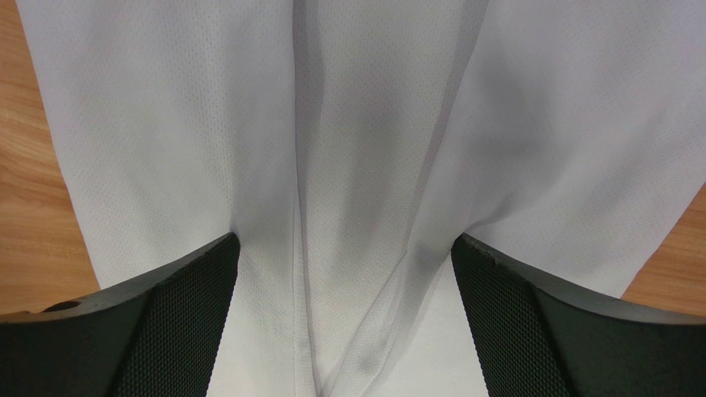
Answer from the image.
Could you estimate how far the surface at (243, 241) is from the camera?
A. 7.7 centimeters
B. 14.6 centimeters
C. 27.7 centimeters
B
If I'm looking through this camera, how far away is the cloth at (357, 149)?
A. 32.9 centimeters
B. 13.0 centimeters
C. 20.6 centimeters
B
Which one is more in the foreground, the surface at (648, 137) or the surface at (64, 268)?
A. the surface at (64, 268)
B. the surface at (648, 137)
B
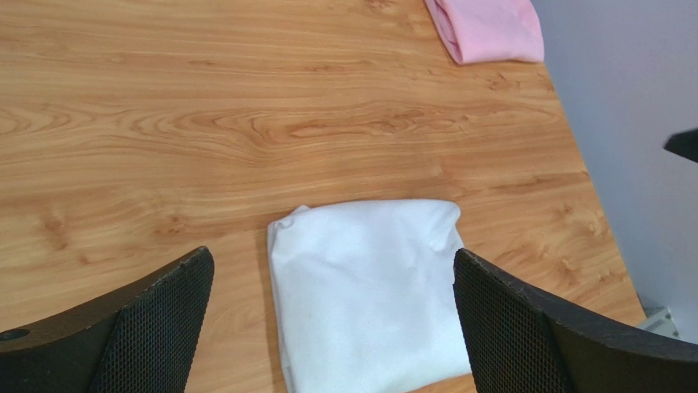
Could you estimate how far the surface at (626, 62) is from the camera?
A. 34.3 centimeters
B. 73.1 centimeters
B
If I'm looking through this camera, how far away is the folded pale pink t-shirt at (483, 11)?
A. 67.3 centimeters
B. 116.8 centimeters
A
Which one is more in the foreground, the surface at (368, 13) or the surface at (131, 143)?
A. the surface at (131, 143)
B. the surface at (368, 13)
A
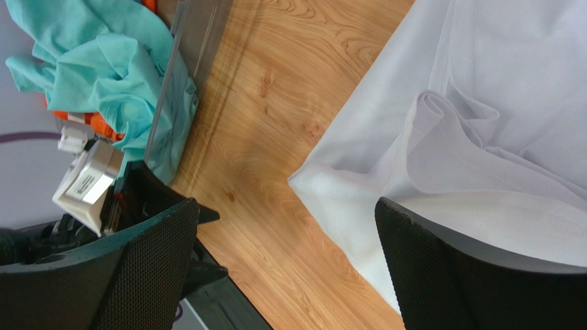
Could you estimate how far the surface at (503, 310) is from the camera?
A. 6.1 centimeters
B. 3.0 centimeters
A
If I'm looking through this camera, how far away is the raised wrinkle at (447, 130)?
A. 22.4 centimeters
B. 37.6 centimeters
A
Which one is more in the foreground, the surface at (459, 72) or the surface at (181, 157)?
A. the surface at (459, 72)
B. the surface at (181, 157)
A
